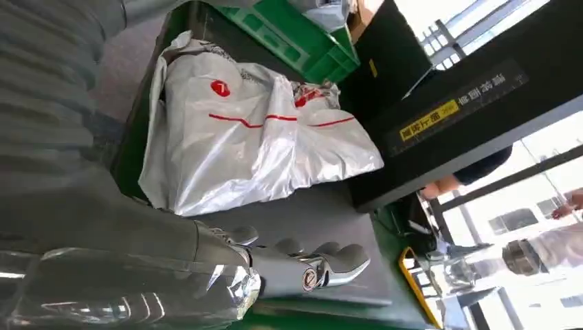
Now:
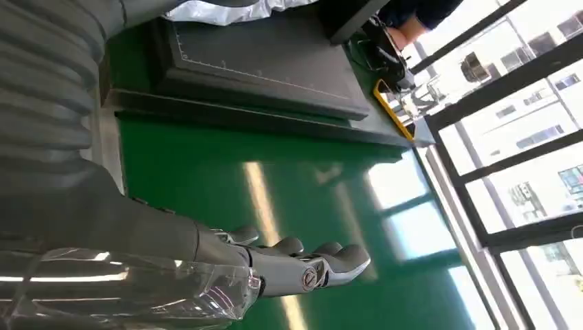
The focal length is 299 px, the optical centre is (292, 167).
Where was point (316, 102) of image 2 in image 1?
[328, 294]
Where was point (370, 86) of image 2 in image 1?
[395, 255]
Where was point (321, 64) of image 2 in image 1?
[342, 241]
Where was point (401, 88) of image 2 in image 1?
[431, 256]
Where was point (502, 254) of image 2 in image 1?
out of view
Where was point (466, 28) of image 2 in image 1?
[500, 177]
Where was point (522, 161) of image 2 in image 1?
out of view
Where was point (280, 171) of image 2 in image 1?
out of view
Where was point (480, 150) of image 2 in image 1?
[520, 313]
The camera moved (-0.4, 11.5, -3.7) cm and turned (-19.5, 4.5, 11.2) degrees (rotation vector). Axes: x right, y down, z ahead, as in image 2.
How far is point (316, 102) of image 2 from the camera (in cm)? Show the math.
In image 1: (328, 294)
Lens distortion: small
Corrected for the turn = (328, 294) rotated by (19.5, -4.5, -11.2) degrees = (315, 179)
Disparity in y = 179 - 102 = 77 px
Pixels from centre = 179 - 167 = 12 px
Depth = (focal length * move down - pixels from centre * move ahead) / disparity = (299 * 11.5 - 12 * (-3.7)) / 77 = (3438.5 - (-44.4)) / 77 = 3482.9 / 77 = 45.2 cm
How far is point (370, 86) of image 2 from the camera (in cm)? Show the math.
In image 1: (395, 255)
Lens distortion: small
Corrected for the turn = (395, 255) rotated by (19.5, -4.5, -11.2) degrees = (371, 132)
Disparity in y = 132 - 86 = 46 px
Pixels from centre = 132 - 167 = -35 px
Depth = (focal length * move down - pixels from centre * move ahead) / disparity = (299 * 11.5 - (-35) * (-3.7)) / 46 = (3438.5 - 129.5) / 46 = 3309 / 46 = 71.9 cm
